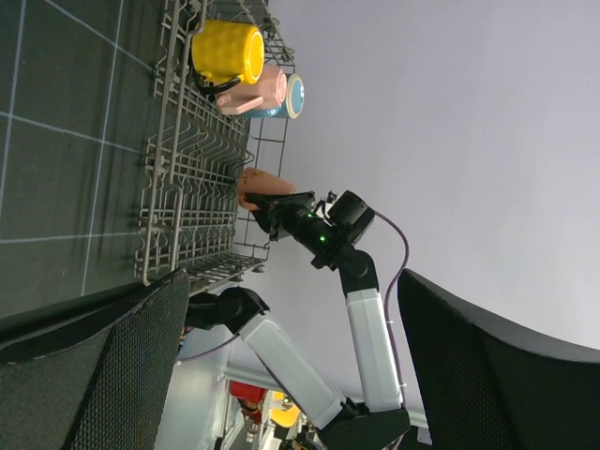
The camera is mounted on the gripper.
Estimate the camera's range to the point at [453, 50].
(A) 426 mm
(B) 1561 mm
(C) 223 mm
(D) 816 mm
-> D
At what distance from the camera does the point at [49, 133] appear?
(A) 77 mm
(B) 127 mm
(C) 344 mm
(D) 209 mm
-> C
Which one is deeper in the image, the point at [94, 196] or the point at [387, 40]?
(A) the point at [94, 196]
(B) the point at [387, 40]
-> B
What depth does the camera see the point at [296, 374] at?
(A) 559 mm
(B) 1219 mm
(C) 256 mm
-> A
How far into the scene is the point at [361, 45], counting from the camera?
(A) 482 mm
(B) 852 mm
(C) 272 mm
(D) 154 mm
-> B
